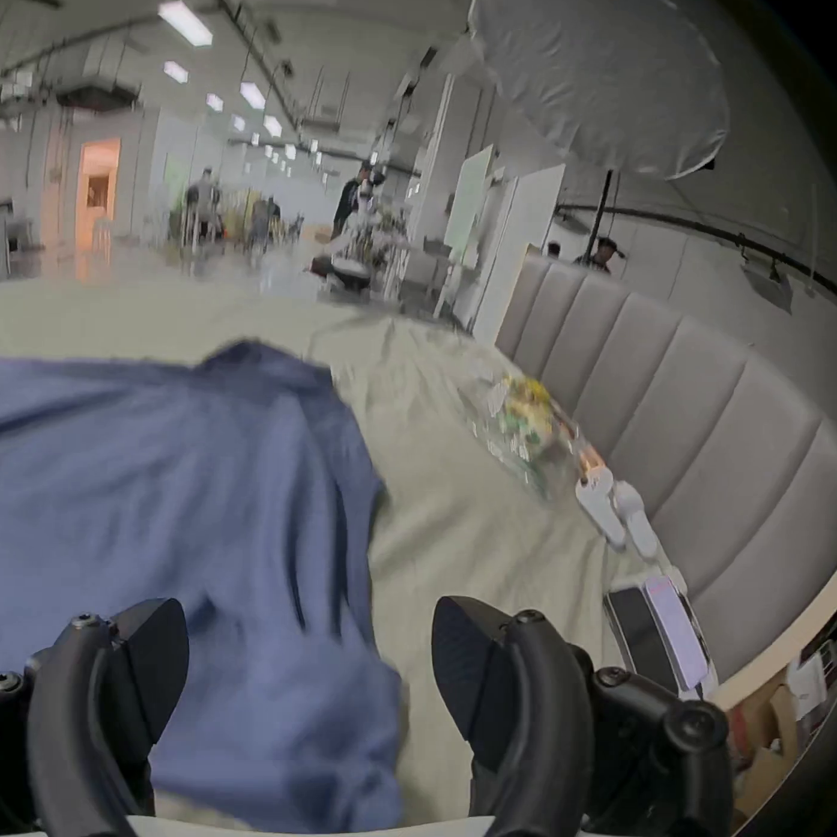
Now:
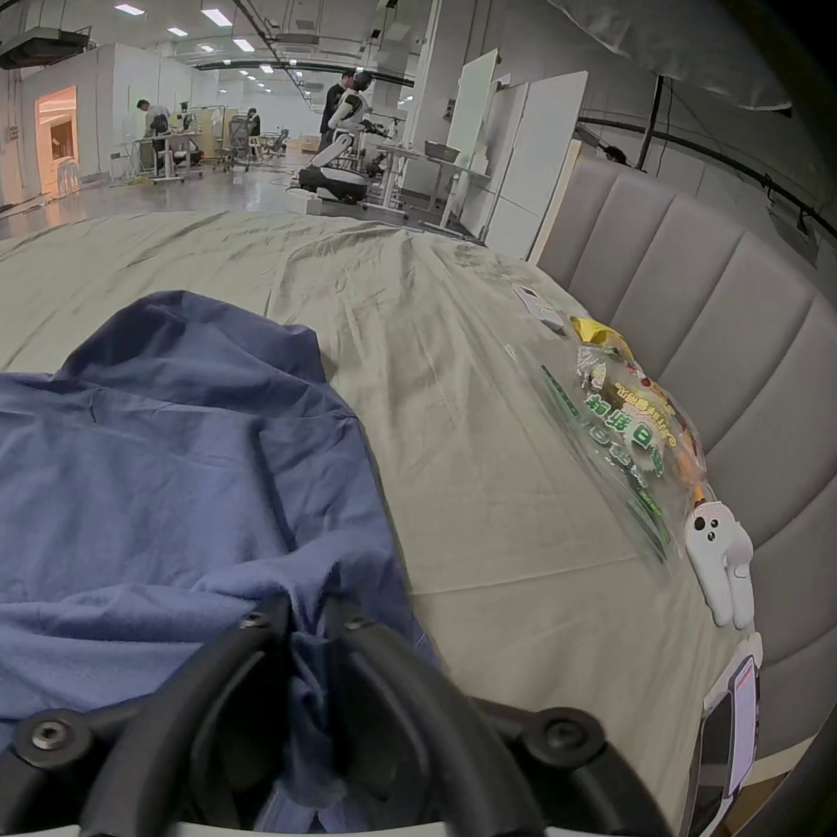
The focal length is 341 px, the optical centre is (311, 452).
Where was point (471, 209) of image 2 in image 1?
[462, 300]
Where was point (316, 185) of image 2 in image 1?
[326, 271]
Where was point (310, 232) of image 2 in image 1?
[325, 316]
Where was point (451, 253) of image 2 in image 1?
[423, 334]
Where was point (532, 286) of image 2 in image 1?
[481, 356]
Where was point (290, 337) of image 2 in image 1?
[319, 370]
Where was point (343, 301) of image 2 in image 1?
[345, 359]
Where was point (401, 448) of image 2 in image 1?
[371, 419]
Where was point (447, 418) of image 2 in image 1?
[397, 412]
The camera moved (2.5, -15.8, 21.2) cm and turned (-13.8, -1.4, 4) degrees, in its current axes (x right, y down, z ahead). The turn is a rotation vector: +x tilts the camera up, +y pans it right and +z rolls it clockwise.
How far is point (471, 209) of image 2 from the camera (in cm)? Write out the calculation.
Same point in image 1: (462, 300)
Lens distortion: too large to triangulate
Estimated depth ≈ 271.9 cm
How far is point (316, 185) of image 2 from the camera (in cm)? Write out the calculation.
Same point in image 1: (326, 271)
Lens distortion: too large to triangulate
Estimated depth ≈ 277.1 cm
